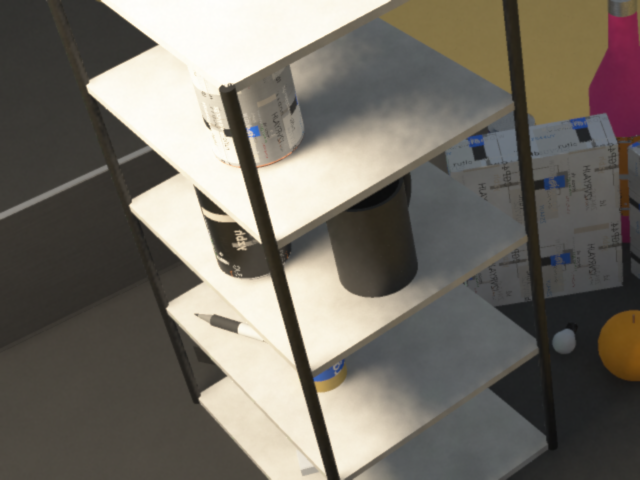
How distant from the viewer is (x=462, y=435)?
1.278m

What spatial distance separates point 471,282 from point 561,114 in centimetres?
138.8

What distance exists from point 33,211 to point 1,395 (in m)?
0.231

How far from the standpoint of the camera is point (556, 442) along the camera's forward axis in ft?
4.095

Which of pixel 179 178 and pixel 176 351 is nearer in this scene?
pixel 179 178

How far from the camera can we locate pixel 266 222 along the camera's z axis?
0.891m

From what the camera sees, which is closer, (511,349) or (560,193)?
(511,349)

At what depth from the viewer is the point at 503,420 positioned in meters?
1.283

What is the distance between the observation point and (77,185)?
137.0 cm

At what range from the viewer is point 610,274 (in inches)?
54.80

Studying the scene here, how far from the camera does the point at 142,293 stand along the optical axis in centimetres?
153.9

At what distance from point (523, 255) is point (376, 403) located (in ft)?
1.003

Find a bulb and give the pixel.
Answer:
(565, 339)

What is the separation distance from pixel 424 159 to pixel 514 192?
1.220 feet

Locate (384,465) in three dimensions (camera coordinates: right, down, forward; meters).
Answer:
(0.064, 0.223, 1.267)

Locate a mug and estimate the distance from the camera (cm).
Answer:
(376,242), 101.2 cm

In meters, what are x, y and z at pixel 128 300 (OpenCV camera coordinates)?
(-0.229, 0.072, 1.534)

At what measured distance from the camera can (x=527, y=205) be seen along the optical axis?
1.052 metres

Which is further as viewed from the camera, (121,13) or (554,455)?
(554,455)
